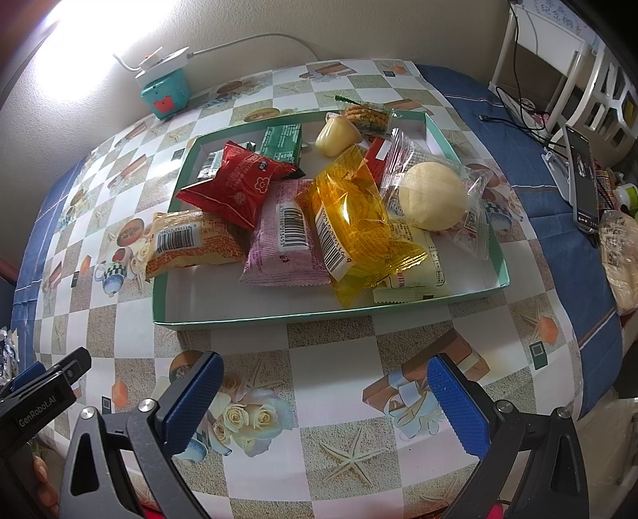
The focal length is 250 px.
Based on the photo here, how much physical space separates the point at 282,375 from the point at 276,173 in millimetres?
156

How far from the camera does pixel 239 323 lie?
0.161 metres

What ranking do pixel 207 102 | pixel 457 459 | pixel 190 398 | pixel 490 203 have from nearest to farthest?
pixel 190 398
pixel 457 459
pixel 490 203
pixel 207 102

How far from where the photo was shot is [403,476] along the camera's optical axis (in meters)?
0.129

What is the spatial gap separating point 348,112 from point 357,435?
0.286m

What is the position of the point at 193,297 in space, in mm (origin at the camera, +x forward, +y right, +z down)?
(194, -114, 14)

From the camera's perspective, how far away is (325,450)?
0.144 metres

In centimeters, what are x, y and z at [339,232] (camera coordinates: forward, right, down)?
(15.1, 1.0, -3.0)

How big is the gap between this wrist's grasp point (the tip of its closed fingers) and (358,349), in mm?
53

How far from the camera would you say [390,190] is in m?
0.180

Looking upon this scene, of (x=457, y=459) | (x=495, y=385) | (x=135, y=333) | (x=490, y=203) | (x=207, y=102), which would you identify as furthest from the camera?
(x=207, y=102)

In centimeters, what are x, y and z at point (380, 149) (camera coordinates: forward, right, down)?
(20.4, 5.4, -12.5)

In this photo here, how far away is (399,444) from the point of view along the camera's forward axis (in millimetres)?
141

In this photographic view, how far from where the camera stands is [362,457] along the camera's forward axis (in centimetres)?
14.0

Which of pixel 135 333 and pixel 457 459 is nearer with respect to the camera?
pixel 457 459

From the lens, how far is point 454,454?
0.430ft

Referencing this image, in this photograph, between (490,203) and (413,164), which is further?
(490,203)

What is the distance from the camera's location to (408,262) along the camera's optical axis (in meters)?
0.151

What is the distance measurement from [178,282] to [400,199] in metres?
0.202

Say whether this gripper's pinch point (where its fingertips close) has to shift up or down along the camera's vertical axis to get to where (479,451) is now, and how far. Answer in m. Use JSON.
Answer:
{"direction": "down", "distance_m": 0.020}

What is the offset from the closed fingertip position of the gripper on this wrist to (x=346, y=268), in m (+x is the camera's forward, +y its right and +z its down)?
(0.024, 0.014, -0.045)

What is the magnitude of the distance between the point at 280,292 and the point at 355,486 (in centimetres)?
16.1

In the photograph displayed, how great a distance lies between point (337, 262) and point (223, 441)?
161 mm

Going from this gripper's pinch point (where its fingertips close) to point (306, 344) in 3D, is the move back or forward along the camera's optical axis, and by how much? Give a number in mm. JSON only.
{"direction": "forward", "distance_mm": 49}

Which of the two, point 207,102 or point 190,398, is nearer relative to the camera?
point 190,398

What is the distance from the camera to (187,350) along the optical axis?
7.10 inches

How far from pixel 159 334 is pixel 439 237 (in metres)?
0.270
